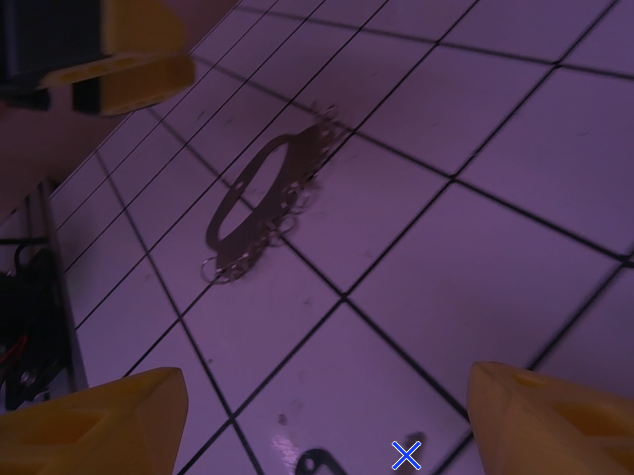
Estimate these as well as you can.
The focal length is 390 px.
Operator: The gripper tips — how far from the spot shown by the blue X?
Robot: 0.116 meters.
